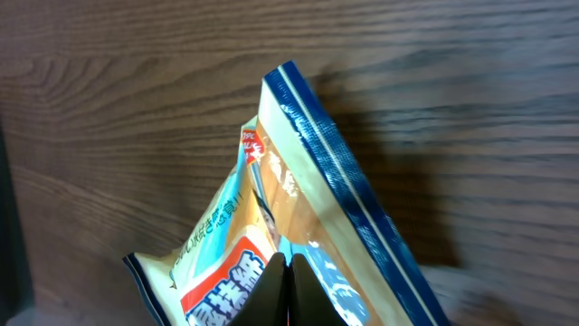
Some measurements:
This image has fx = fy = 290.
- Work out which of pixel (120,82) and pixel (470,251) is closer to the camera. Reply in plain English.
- Should be pixel (470,251).
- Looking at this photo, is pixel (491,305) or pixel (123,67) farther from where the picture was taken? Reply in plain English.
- Pixel (123,67) is further.
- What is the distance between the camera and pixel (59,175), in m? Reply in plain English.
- The camera is 0.309 m from pixel (59,175).
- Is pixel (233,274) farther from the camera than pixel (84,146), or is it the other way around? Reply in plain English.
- Pixel (84,146) is farther.
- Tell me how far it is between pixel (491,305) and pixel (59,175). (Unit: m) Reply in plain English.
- They're about 0.384 m apart.
